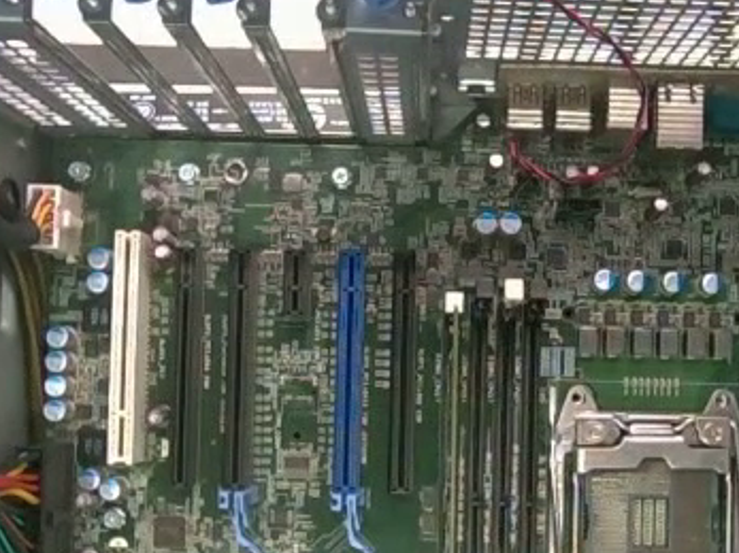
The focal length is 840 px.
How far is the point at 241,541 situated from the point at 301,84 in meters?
0.161

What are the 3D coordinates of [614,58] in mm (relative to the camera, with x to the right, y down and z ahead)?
(84, -74, 287)

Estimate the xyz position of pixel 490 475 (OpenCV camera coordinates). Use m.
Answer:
(0.046, 0.076, 0.311)

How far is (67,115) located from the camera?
31.3cm

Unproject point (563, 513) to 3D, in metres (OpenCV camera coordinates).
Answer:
(0.074, 0.090, 0.307)

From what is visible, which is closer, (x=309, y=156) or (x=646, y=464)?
(x=646, y=464)

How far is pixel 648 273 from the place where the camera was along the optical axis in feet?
1.040

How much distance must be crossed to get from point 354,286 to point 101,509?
0.128m

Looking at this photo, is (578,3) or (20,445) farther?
(20,445)

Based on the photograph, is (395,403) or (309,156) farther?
(309,156)

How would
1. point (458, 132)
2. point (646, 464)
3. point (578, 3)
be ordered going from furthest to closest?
point (458, 132)
point (646, 464)
point (578, 3)

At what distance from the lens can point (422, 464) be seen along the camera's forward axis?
1.031ft

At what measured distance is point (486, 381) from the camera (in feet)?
1.033

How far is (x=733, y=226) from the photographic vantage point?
31.8 centimetres

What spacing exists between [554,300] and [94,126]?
183 millimetres

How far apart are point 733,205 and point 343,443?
0.176m

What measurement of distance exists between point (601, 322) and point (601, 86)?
0.087 m

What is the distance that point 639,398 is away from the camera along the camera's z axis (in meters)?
0.311

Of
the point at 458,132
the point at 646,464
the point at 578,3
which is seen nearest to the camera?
the point at 578,3

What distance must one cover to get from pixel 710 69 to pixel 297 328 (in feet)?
0.578

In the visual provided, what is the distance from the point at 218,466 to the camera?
320 millimetres

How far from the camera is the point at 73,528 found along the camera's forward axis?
1.042 feet

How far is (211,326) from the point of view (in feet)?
1.070
